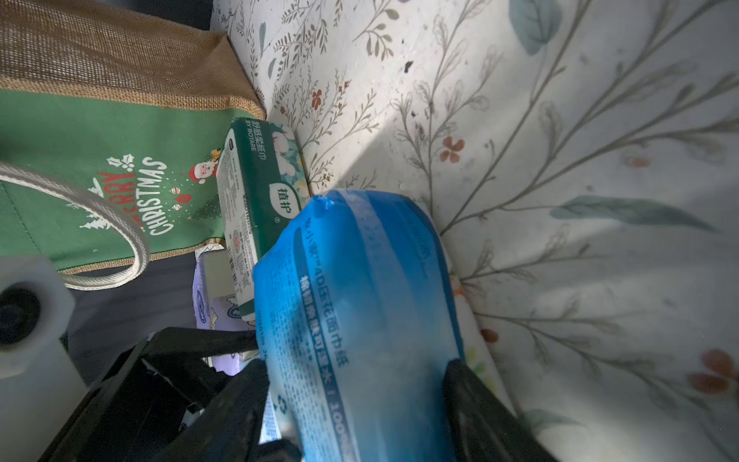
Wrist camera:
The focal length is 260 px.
How much extra distance from the camera does the point at 184,305 have compared with the point at 602,160? 72.0 centimeters
Could you check which is nearer to the camera, the point at 215,306 or the point at 290,231? the point at 290,231
Distance, the point at 290,231 to the point at 144,52? 33.0 centimeters
How far away from the viewer does the green-and-white pk near 260,191 sit? 18.9 centimeters
